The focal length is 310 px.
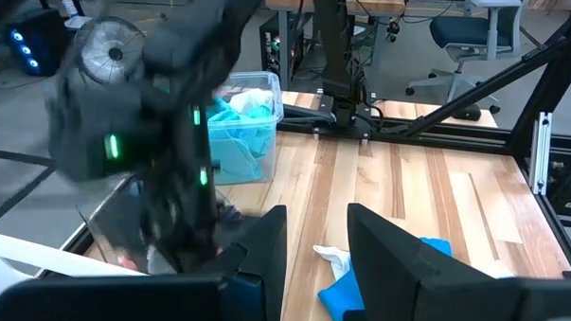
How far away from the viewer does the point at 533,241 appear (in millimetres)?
470

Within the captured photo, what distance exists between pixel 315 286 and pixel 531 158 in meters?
0.49

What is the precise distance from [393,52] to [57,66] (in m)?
3.21

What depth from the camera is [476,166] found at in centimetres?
60.9

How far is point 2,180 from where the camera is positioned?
1795 millimetres

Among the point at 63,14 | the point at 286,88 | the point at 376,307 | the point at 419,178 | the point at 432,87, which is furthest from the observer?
the point at 63,14

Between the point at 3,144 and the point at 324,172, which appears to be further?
the point at 3,144

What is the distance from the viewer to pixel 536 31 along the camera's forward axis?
343.5cm

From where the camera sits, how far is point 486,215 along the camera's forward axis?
51.4cm

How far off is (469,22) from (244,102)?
2.48 metres

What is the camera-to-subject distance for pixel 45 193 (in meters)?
1.70

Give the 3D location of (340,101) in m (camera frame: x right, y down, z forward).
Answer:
(0.119, -0.127, 0.662)

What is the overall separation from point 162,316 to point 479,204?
617 mm

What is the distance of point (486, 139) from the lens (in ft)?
2.16

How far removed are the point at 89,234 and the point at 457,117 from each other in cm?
80.6

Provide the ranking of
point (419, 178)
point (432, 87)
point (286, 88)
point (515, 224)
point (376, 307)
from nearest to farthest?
point (376, 307)
point (515, 224)
point (419, 178)
point (286, 88)
point (432, 87)

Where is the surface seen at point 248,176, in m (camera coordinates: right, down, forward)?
(-0.069, 0.030, 0.582)

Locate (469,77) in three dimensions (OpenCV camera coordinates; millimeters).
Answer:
(1463, -664, 2400)

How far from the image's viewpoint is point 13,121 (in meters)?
2.28

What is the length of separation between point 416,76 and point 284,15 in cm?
141.2

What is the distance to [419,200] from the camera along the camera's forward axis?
0.55 meters

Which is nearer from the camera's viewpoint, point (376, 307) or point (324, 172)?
point (376, 307)

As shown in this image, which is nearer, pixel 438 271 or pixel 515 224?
pixel 438 271
